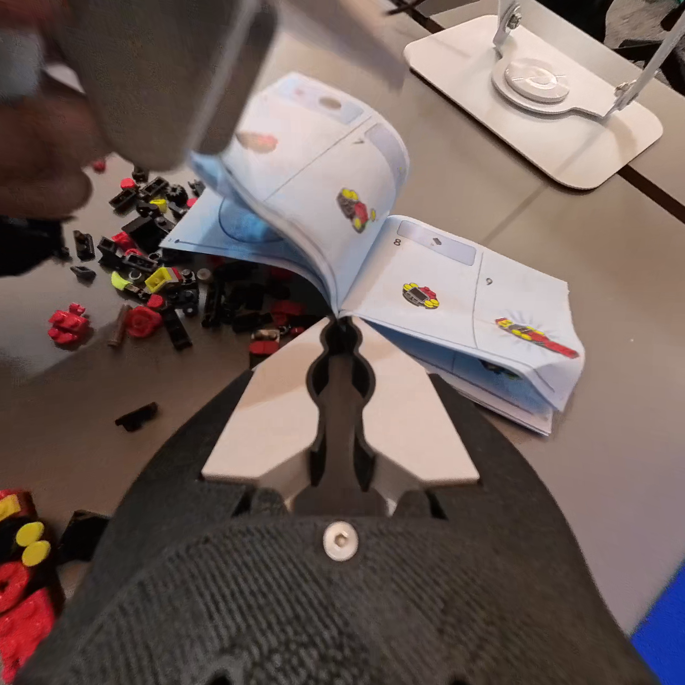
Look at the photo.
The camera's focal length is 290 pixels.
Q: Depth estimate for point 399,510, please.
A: Close to 5.8 centimeters.
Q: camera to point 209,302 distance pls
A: About 16.4 centimeters from the camera.
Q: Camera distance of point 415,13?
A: Around 32.0 centimeters.
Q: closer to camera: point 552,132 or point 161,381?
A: Looks like point 161,381.
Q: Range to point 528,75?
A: Estimated at 27.0 centimeters.
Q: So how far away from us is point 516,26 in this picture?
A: 28.5 centimeters or so.
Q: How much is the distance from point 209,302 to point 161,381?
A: Close to 5.0 centimeters.
